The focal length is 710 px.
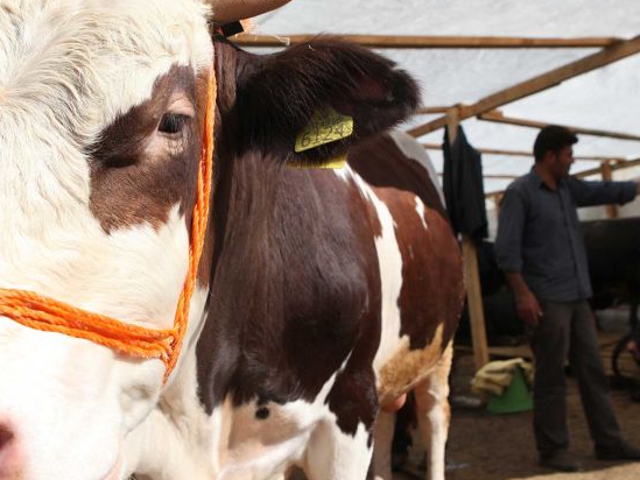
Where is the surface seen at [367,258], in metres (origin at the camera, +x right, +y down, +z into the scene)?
(0.17, 0.06, 2.46)

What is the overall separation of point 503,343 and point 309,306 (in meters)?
6.94

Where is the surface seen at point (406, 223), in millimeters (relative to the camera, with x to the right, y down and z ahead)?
(393, -77, 3238)

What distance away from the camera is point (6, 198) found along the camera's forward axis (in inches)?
43.0

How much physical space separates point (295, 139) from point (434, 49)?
296 cm

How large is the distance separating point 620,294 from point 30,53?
29.4 ft

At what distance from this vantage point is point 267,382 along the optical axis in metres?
2.10

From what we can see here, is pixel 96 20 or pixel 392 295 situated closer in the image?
pixel 96 20

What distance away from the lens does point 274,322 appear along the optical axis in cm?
211

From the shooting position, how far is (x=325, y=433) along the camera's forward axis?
2344 mm

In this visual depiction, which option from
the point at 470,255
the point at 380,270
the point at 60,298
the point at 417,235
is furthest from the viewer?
the point at 470,255

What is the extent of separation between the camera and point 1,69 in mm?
1210

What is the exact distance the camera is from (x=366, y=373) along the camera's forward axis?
2.46 meters

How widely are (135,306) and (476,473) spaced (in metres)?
3.78

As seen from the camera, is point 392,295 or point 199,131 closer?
point 199,131

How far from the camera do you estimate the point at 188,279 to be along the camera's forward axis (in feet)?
4.82

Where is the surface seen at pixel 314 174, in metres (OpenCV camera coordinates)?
(-0.02, -0.23, 2.44)

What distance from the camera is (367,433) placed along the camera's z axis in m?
2.43

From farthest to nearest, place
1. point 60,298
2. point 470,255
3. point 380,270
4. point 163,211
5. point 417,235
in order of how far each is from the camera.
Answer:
point 470,255 → point 417,235 → point 380,270 → point 163,211 → point 60,298

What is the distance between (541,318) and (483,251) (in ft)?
16.0

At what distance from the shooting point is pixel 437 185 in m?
4.42

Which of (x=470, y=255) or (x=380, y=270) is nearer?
(x=380, y=270)

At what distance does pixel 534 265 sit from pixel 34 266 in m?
4.05
